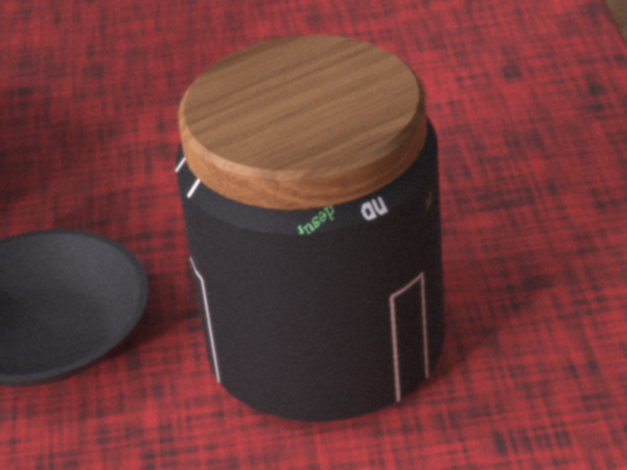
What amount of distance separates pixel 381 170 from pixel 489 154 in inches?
6.99

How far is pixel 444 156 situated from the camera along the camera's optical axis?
656 millimetres

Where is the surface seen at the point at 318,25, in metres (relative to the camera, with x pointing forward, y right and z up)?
(0.741, 0.002, 0.097)

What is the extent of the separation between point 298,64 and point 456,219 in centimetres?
12.9

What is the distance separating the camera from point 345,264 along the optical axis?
1.626 ft

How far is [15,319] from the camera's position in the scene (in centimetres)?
59.3

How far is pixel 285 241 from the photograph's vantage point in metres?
0.488

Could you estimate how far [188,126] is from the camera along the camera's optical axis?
0.499 metres

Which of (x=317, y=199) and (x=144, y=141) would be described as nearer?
(x=317, y=199)

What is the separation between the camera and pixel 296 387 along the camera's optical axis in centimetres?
52.9

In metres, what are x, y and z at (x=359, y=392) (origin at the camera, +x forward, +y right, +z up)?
(0.531, 0.015, -0.052)

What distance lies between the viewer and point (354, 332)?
514 mm

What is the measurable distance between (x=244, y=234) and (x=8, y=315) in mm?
142

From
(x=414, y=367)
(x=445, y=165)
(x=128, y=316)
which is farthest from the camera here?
(x=445, y=165)

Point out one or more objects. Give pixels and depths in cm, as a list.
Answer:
- jar [313, 226]: 48.6 cm

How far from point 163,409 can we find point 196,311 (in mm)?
51

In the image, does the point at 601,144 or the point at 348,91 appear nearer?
the point at 348,91

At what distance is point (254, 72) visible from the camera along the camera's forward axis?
52.0 centimetres
